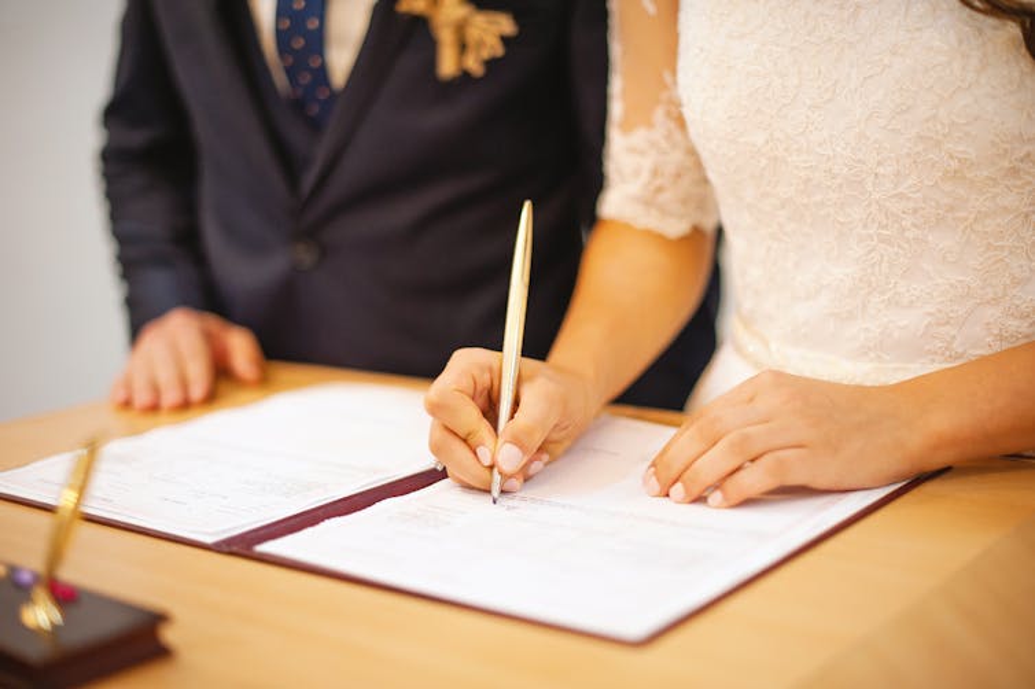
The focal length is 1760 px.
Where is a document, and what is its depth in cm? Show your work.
Pixel: (575, 538)
Opposite edges: (257, 549), (894, 489)
Size in pixels = √((894 − 257)² + (549 − 489)²) = 640 px
Actual size ≈ 28.0 cm
Depth = focal length × actual size / size in pixels = 1760 × 28.0 / 640 = 77.0 cm
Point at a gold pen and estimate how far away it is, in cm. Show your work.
Pixel: (514, 327)
Opposite edges: (494, 503), (527, 201)
Size in pixels = √((527 − 494)² + (503 − 201)²) = 304 px
Actual size ≈ 14.7 cm
Depth = focal length × actual size / size in pixels = 1760 × 14.7 / 304 = 85.1 cm
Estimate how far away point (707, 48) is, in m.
0.976
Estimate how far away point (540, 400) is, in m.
0.874
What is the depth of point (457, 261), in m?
1.268
